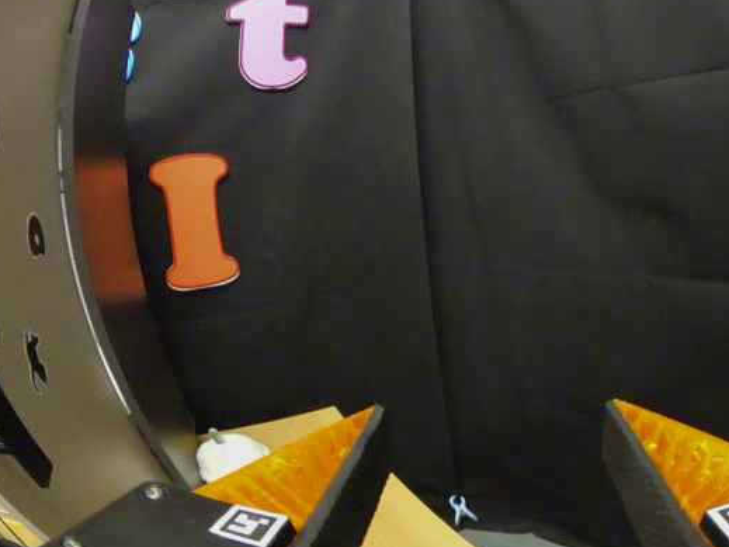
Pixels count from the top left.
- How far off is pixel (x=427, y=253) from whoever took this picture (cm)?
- 111.0 cm
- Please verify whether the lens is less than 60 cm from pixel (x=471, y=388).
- nope
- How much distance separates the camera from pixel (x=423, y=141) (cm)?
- 104.2 cm
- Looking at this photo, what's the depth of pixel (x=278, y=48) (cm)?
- 84.6 cm
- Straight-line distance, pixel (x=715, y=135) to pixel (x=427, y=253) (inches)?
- 29.7 in
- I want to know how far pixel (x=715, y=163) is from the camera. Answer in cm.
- 44.4 cm
